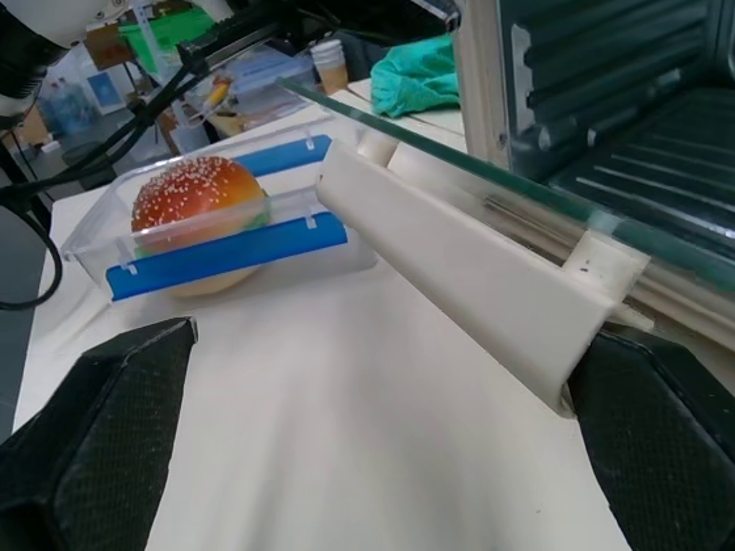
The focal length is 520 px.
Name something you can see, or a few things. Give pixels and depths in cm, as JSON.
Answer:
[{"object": "white bar handle", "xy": [465, 278], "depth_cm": 11.0}]

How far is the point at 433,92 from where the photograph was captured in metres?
0.540

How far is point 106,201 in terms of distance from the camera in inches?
14.91

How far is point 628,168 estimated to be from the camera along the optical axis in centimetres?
28.8

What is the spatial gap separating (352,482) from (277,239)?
156mm

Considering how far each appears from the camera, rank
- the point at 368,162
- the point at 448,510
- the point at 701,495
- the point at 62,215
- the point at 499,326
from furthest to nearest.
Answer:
the point at 62,215
the point at 448,510
the point at 368,162
the point at 499,326
the point at 701,495

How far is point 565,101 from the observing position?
29.5cm

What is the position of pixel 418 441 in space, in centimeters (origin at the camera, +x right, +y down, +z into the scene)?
(2.1, 6.8, 21.1)

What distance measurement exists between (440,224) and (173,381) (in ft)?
0.217

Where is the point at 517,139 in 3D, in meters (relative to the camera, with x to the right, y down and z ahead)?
(0.083, -0.076, 0.293)

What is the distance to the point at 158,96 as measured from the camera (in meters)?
0.313

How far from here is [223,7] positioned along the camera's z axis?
0.810 ft

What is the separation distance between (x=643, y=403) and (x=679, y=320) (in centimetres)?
16.2

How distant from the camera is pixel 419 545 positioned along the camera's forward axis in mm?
176

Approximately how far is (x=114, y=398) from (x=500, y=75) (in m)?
0.259

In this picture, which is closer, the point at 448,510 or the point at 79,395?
the point at 79,395

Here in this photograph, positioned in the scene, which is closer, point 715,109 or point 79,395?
point 79,395

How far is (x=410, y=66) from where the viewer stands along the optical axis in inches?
23.67
